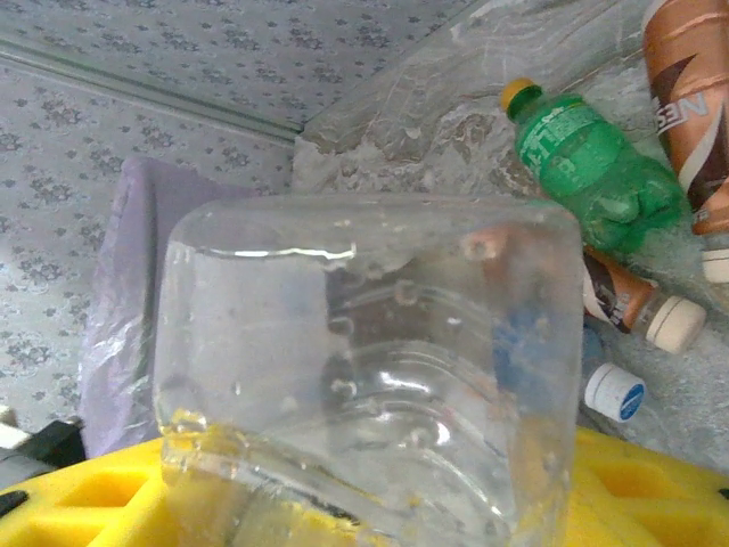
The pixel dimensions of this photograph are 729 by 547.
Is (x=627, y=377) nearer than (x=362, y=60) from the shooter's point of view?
Yes

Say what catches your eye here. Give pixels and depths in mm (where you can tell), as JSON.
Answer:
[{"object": "brown bottle", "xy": [689, 80], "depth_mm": 234}, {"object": "green bottle", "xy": [587, 160], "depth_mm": 281}, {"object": "clear bottle", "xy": [365, 342]}]

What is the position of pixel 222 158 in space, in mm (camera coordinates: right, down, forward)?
(-251, -201, 776)

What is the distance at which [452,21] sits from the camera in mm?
486

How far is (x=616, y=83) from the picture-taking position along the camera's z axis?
327mm

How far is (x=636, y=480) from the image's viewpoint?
0.071 m

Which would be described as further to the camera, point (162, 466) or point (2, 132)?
point (2, 132)

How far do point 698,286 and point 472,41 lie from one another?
1.070 feet

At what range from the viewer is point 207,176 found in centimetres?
75.8

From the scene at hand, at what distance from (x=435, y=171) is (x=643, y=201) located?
0.823 feet

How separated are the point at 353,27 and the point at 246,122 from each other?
12.46 inches

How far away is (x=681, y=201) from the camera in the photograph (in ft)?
0.841

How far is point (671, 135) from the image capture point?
9.74 inches

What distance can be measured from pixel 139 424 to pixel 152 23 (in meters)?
0.518

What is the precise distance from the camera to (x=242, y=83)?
0.689 metres

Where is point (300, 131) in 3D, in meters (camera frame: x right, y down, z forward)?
(-0.122, -0.263, 0.819)

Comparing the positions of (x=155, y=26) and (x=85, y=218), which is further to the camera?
(x=85, y=218)

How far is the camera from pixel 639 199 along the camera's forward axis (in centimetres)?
25.9
